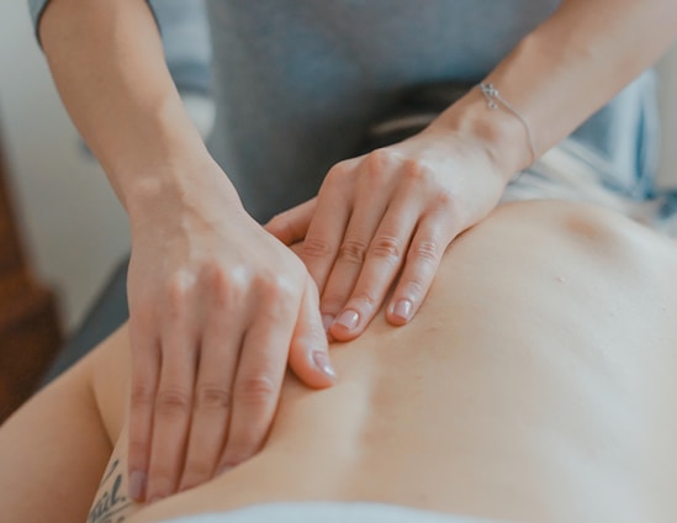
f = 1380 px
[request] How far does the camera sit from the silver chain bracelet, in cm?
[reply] Approx. 82.3 centimetres
